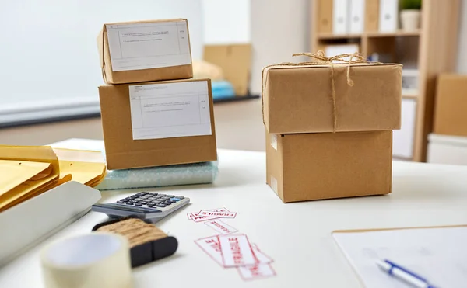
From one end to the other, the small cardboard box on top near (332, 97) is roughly 0.225 m.
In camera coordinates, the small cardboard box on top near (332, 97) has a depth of 1.084 m.
